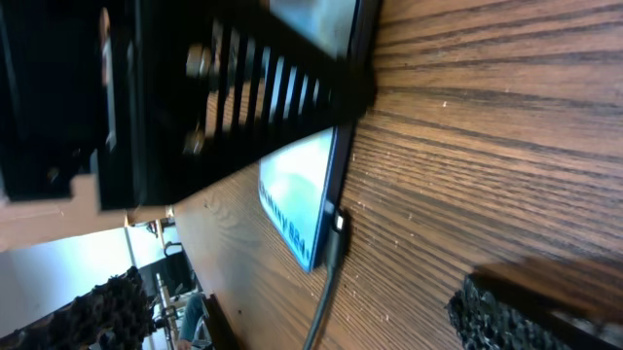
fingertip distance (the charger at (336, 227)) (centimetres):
6
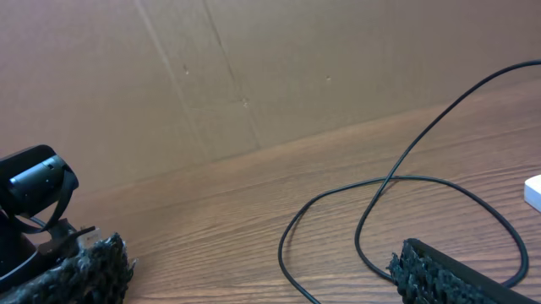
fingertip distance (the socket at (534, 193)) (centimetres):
33
